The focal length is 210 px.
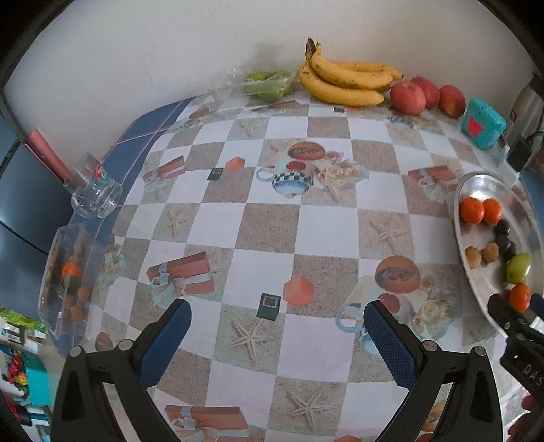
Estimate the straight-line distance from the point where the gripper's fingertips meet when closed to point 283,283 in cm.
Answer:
7.3

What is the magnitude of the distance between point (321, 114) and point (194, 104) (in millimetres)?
337

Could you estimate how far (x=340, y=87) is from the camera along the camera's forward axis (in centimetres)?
29.9

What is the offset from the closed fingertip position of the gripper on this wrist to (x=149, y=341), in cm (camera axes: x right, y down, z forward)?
(-5.1, 0.7, -6.4)

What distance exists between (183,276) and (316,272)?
150mm

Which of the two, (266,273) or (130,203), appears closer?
(266,273)

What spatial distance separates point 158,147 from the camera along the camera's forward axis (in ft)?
1.13

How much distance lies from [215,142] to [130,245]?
0.710 ft

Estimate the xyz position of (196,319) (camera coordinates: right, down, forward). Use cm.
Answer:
(-8.5, 8.6, 20.0)

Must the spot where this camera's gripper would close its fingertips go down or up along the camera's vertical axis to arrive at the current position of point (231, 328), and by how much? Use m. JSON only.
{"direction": "down", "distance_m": 0.054}

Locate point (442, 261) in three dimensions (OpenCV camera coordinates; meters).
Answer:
(0.188, 0.025, 0.179)

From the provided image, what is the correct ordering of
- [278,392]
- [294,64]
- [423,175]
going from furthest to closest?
[294,64] → [423,175] → [278,392]

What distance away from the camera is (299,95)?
0.36 metres

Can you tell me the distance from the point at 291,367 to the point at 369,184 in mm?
224

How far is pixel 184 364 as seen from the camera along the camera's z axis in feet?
0.59

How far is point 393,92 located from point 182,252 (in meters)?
0.45

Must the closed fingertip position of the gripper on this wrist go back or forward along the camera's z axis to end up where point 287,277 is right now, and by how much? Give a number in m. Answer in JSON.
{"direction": "forward", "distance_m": 0.074}

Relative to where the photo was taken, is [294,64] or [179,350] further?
[294,64]

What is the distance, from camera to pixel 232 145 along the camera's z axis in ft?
1.01

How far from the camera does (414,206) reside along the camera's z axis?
0.21 meters

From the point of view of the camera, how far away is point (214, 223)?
0.816ft

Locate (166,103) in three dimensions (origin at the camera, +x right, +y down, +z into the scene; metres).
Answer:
(-0.338, -0.420, 0.478)

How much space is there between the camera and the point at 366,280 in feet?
0.62

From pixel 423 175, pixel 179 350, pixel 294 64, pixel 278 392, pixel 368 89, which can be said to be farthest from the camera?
pixel 294 64

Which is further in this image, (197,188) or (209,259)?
(197,188)

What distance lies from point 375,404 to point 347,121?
0.38m

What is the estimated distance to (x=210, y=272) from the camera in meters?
0.22
